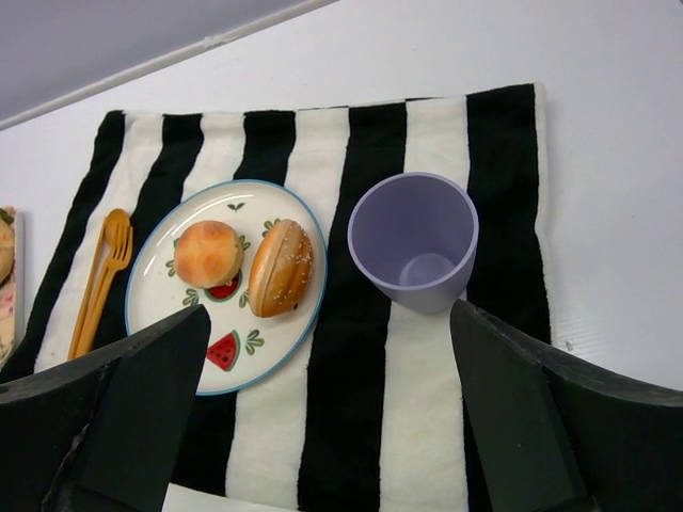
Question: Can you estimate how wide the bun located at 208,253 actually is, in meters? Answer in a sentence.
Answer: A grasp on the bun located at 208,253 requires a jaw opening of about 0.062 m.

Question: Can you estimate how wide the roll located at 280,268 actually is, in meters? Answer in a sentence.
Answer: A grasp on the roll located at 280,268 requires a jaw opening of about 0.046 m.

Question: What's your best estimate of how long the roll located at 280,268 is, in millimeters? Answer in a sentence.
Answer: The longest side of the roll located at 280,268 is approximately 79 mm.

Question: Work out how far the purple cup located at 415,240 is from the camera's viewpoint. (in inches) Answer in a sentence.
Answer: The purple cup located at 415,240 has a depth from the camera of 13.0 in.

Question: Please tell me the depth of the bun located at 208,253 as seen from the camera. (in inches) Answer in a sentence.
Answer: From the viewpoint of this photo, the bun located at 208,253 is 14.4 in away.

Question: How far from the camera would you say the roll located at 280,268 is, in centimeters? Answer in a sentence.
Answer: From the viewpoint of this photo, the roll located at 280,268 is 32.6 cm away.

